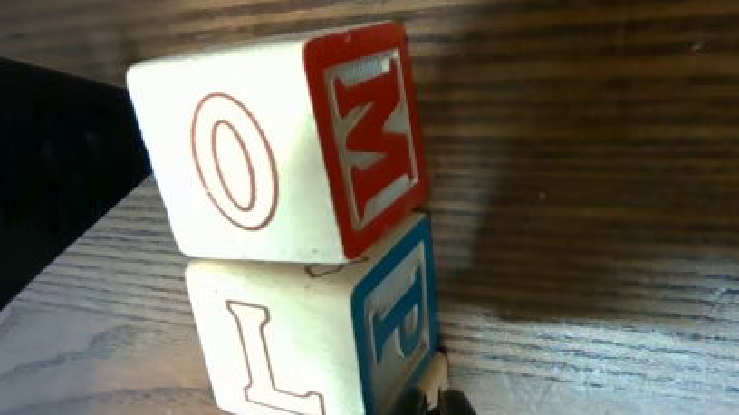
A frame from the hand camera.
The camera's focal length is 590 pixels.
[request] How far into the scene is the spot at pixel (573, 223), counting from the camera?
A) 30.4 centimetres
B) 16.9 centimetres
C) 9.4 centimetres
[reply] C
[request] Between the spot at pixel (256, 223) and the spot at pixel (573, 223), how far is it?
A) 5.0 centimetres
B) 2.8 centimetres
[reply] A
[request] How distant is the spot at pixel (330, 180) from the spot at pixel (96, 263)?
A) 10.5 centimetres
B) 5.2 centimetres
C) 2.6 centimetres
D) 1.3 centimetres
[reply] A
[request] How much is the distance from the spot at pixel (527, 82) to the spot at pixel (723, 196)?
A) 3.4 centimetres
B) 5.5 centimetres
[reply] A
